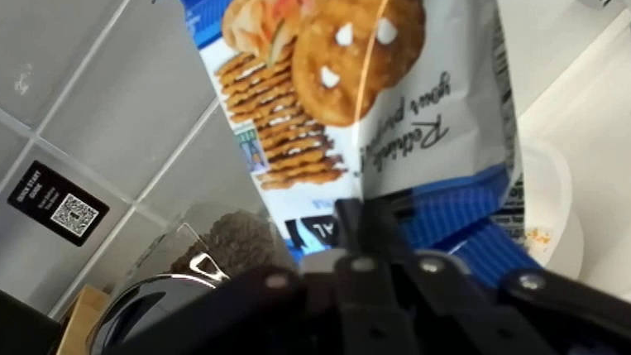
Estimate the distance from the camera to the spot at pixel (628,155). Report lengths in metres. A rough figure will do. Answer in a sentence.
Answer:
Along the camera's viewing axis, the spot at pixel (628,155) is 0.41m out.
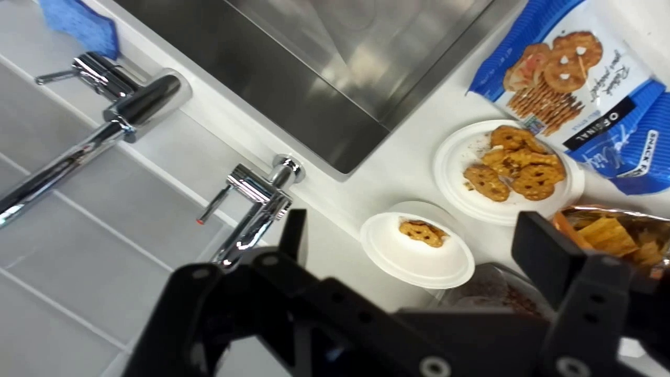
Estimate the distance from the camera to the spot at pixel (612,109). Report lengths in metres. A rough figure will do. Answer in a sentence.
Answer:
Along the camera's viewing axis, the spot at pixel (612,109) is 0.27m out.
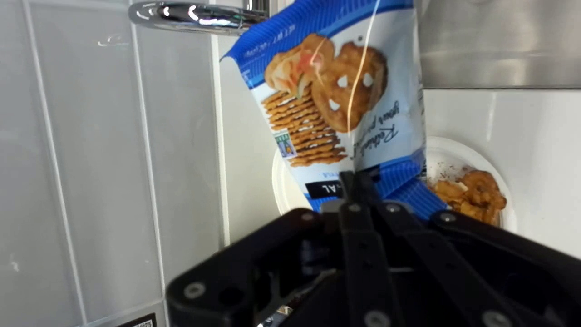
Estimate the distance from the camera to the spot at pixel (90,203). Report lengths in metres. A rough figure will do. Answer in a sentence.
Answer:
Along the camera's viewing axis, the spot at pixel (90,203) is 0.42m out.
